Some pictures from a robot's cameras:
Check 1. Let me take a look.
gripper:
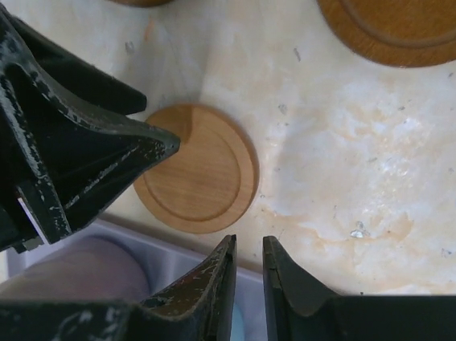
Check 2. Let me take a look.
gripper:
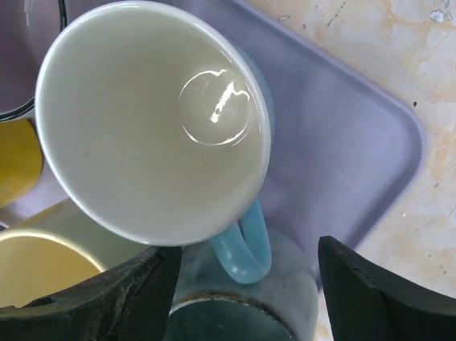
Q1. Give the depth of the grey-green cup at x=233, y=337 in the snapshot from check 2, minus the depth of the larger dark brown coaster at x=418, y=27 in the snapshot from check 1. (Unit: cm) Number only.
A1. 6.1

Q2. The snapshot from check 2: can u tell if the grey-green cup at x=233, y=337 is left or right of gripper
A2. left

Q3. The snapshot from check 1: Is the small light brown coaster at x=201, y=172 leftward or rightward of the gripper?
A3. left

